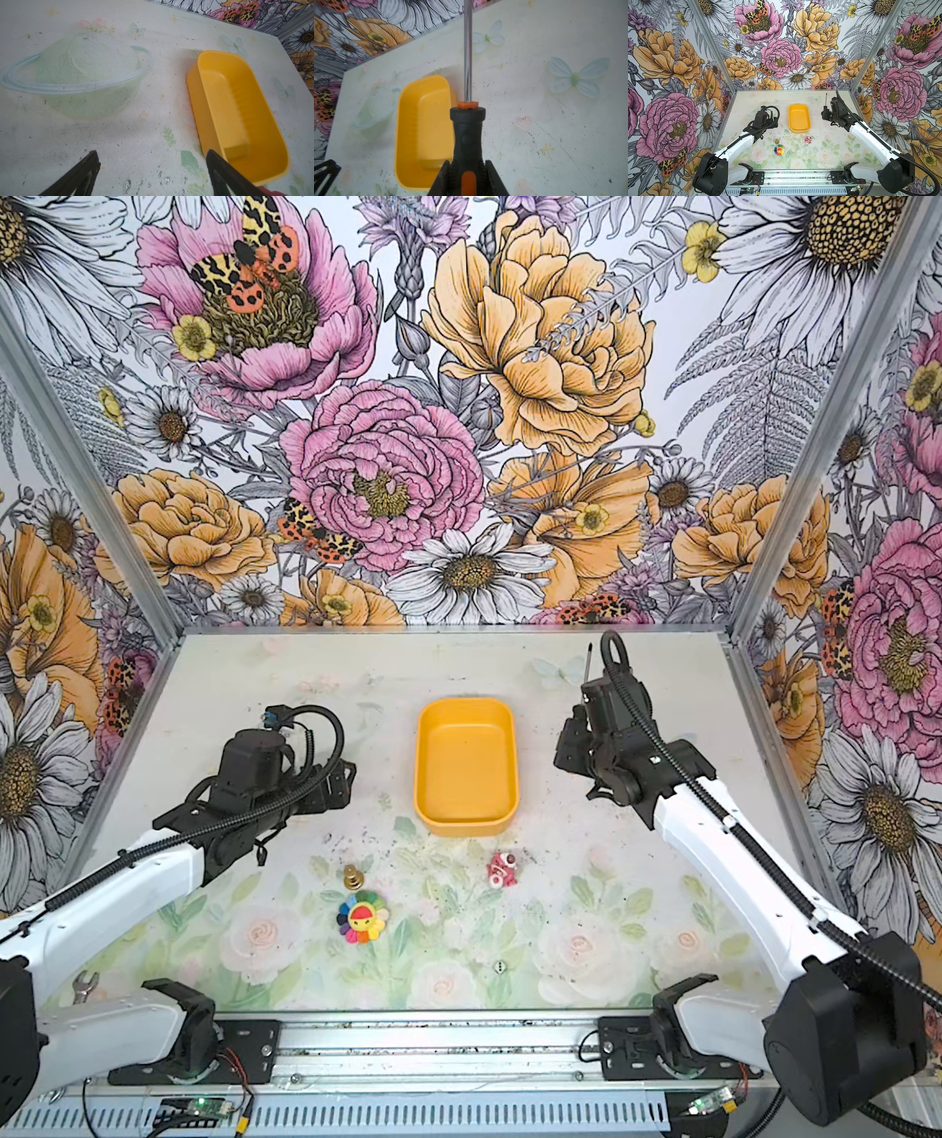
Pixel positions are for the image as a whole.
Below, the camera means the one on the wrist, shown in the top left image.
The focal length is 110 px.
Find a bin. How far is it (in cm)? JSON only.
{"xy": [238, 104], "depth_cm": 30.4}
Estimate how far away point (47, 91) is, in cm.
19.2
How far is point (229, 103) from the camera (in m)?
0.306
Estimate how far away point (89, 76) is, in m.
0.222
